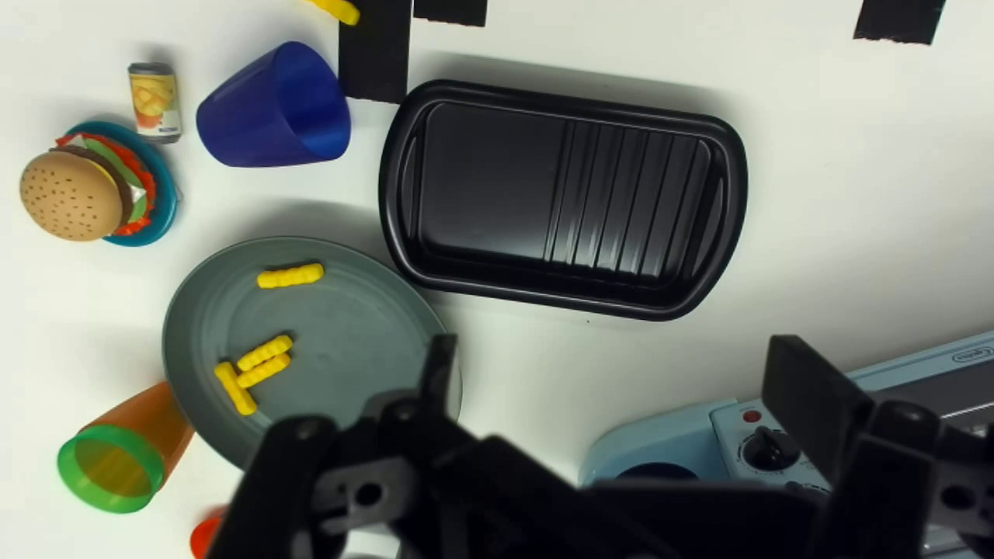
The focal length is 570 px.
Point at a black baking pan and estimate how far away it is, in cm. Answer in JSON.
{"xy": [564, 199], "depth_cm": 42.3}
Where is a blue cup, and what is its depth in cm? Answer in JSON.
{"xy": [274, 123], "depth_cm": 36.7}
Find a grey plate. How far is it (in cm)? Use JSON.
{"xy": [360, 323], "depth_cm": 48.0}
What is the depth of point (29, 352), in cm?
52.9
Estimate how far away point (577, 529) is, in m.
0.076
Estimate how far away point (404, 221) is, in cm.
42.6
